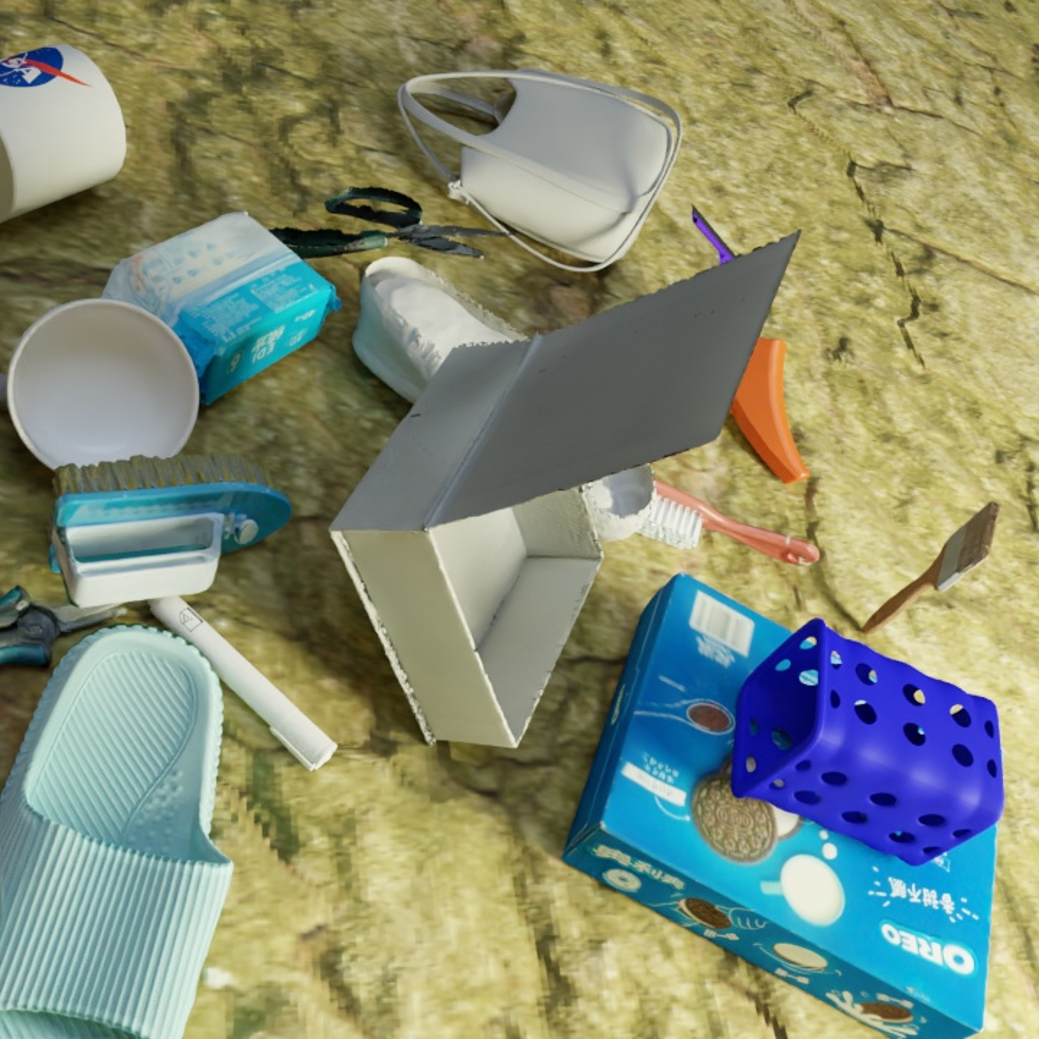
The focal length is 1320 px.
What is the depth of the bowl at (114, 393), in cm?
75.3
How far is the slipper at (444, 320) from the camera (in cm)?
86.1
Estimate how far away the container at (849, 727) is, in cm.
71.6
